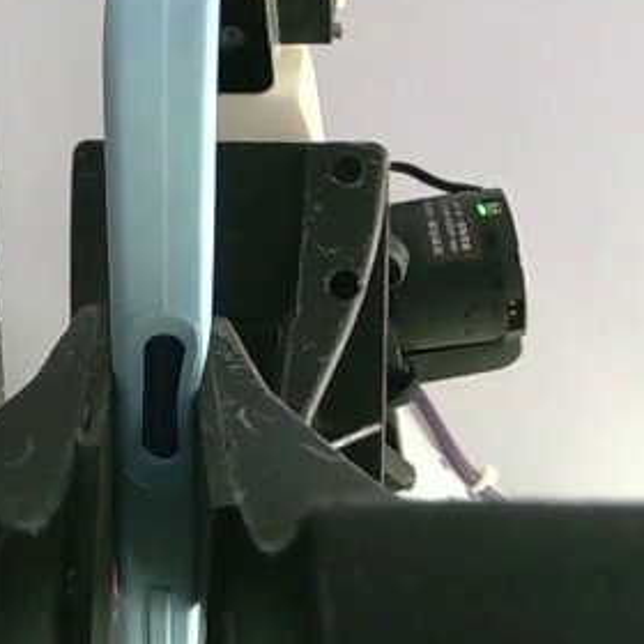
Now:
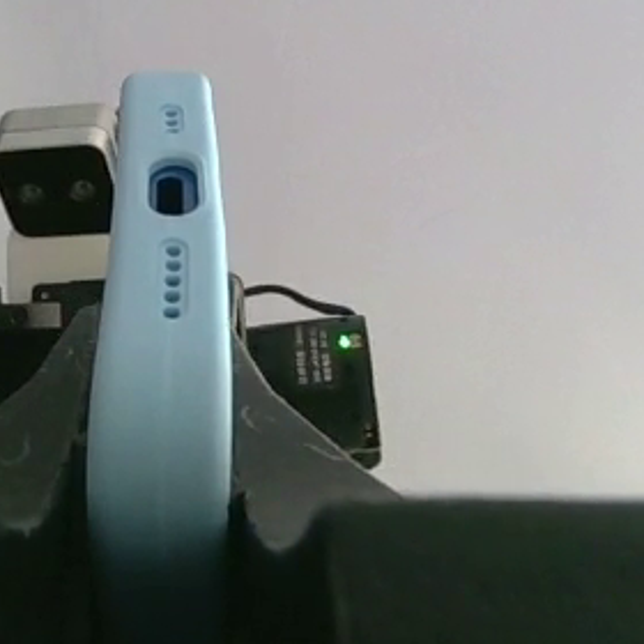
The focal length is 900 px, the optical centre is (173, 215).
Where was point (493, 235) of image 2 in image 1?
hidden
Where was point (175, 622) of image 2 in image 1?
moved
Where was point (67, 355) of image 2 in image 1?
on the gripper
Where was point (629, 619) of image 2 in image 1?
on the gripper
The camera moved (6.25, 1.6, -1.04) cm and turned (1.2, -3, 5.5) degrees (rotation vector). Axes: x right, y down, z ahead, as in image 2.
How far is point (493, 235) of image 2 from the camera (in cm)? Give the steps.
In image 1: hidden, so can't triangulate
Depth ≈ 80.3 cm
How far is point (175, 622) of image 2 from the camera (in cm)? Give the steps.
In image 1: it moved, so can't triangulate
Depth ≈ 7.9 cm
